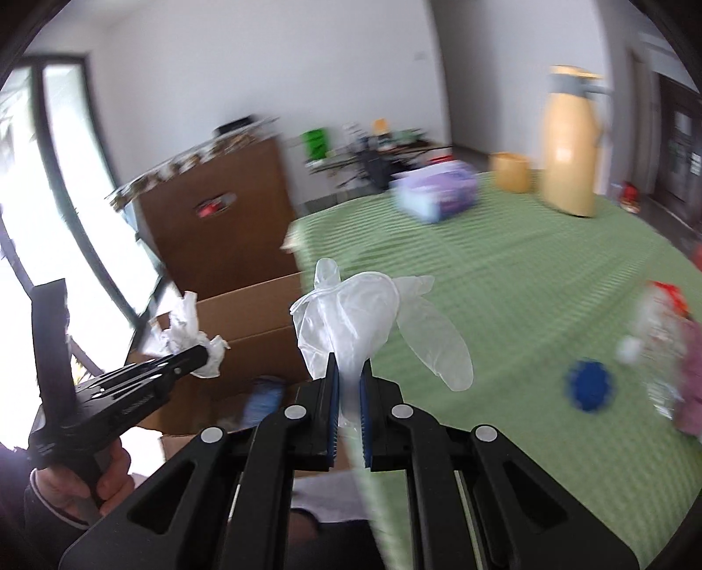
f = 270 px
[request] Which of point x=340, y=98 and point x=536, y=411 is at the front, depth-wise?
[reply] Point x=536, y=411.
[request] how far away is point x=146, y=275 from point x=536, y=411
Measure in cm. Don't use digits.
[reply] Two hundred forty-three centimetres.
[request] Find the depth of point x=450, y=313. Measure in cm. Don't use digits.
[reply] Twenty-seven centimetres.
